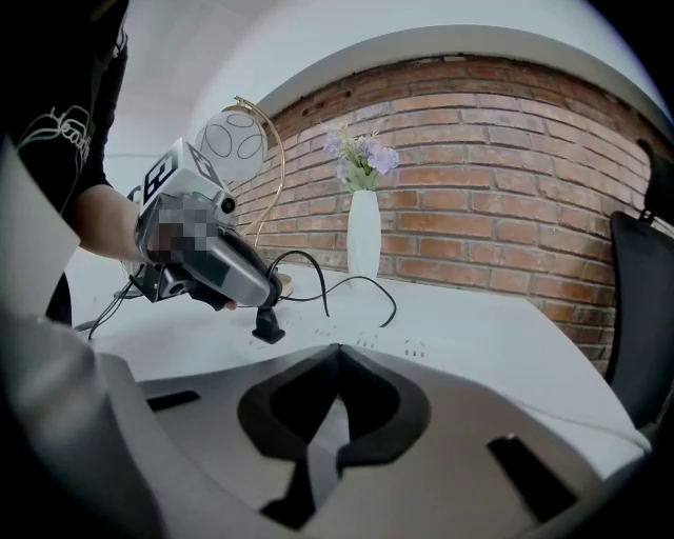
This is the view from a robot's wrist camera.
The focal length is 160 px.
[request] The spot at pixel column 246, row 294 closer than the spot at pixel column 461, row 342? True or false?
[reply] True.
[request] How far is the spot at pixel column 294, row 150 from where the picture was taken? Round it.
[reply] Roughly 54 cm.
[request] Can you tell how much farther the camera is from the spot at pixel column 471, row 187 than from the spot at pixel column 218, row 261? Round it.
[reply] Roughly 19 cm.
[request] What's the distance from my viewpoint to the spot at pixel column 421, row 339? Round it.
[reply] Roughly 18 cm.
